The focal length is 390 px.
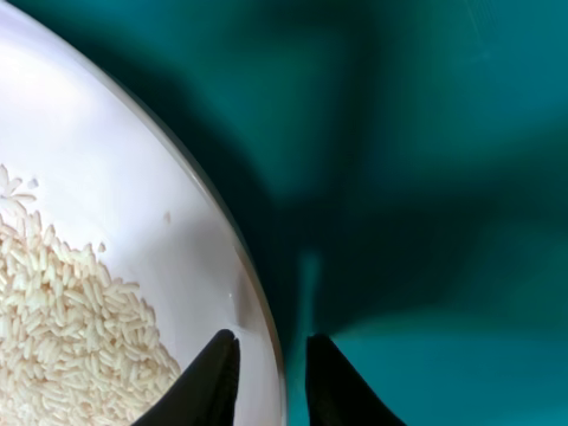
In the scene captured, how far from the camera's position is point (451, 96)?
78 millimetres

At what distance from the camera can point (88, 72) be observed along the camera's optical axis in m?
0.088

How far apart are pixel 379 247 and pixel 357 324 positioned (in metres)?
0.023

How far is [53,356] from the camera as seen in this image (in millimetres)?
108

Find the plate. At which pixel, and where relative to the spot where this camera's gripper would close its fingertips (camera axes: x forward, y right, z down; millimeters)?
(71, 141), offset (-3, -49, -52)

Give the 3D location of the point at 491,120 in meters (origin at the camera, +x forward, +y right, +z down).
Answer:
(0.079, 0.042, -0.019)

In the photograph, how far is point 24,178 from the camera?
9.8cm

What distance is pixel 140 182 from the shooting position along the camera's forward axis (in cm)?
9.3

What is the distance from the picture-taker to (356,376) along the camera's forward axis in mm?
70

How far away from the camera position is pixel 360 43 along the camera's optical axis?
78mm

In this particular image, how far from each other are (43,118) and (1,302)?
54mm

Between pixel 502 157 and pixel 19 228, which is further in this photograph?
pixel 19 228

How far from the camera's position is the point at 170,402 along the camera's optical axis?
6.0 centimetres

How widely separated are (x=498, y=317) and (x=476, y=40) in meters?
0.064

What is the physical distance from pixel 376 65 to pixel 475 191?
0.113 ft

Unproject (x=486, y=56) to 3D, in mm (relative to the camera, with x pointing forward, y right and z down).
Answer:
(75, 39, -30)

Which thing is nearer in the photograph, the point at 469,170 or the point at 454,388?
the point at 469,170
